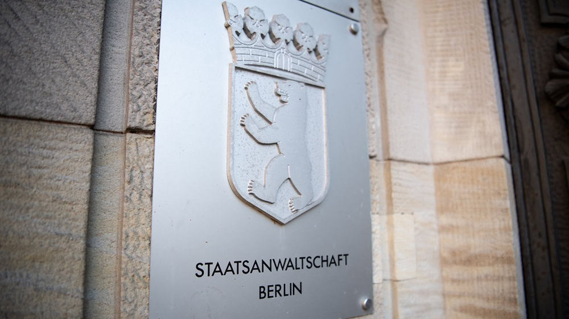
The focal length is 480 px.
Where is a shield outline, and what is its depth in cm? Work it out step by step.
Position in the image: (235, 121)
Endpoints: (256, 67), (287, 222)
Apparent size = √((287 - 256)² + (222 - 67)²) = 158 px
Physical size ≈ 25.7 cm
Depth = focal length × physical size / apparent size = 480 × 25.7 / 158 = 78.1 cm
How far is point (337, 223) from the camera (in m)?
0.847
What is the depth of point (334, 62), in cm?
90.7
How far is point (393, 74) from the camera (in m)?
0.998
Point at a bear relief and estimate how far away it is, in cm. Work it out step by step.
Position in the image: (285, 142)
Endpoints: (277, 82), (292, 211)
Apparent size = √((292 - 277)² + (211 - 82)²) = 130 px
Physical size ≈ 21.8 cm
Depth = focal length × physical size / apparent size = 480 × 21.8 / 130 = 80.5 cm
